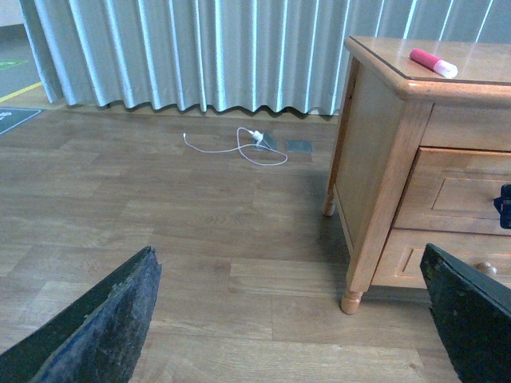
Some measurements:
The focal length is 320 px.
Best lateral move for the gripper to clear the dresser at x=421, y=165: left.
The pink marker at x=441, y=67 is, relative to the gripper in this image, on the right.
Vertical direction in the photo, the pink marker at x=441, y=67 to the dresser at x=421, y=165: down.
